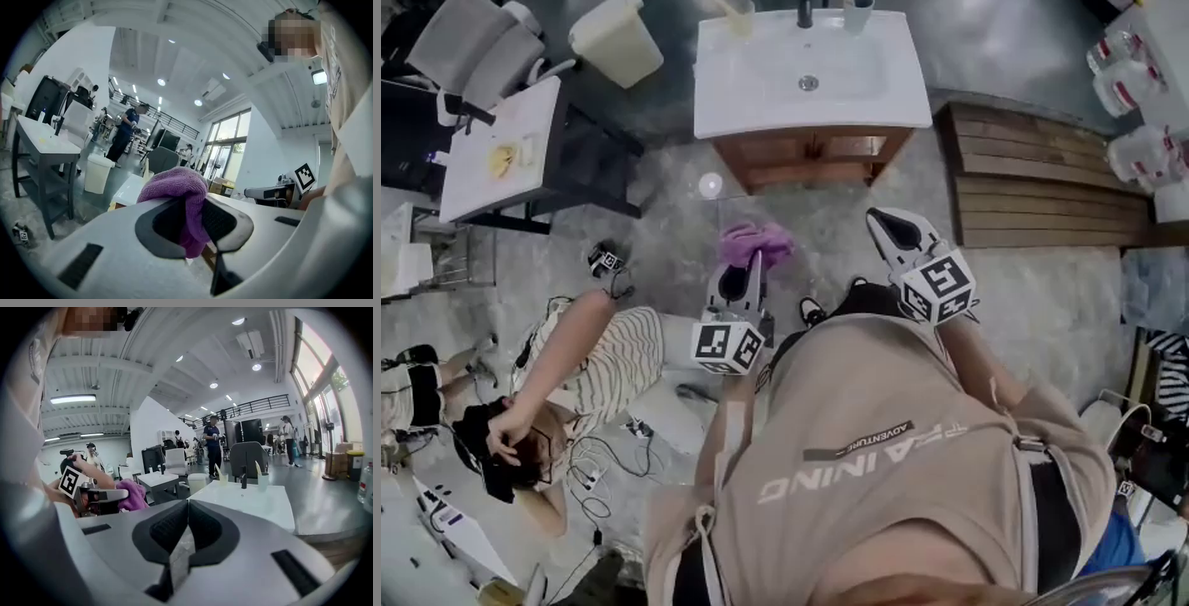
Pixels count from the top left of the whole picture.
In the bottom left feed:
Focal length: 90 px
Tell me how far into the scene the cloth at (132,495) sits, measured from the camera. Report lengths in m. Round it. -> 0.18
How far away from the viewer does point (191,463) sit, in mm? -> 5215
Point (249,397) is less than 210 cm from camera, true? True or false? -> false
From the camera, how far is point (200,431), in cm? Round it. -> 763
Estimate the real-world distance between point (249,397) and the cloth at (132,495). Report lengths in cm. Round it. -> 717
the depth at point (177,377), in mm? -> 4749
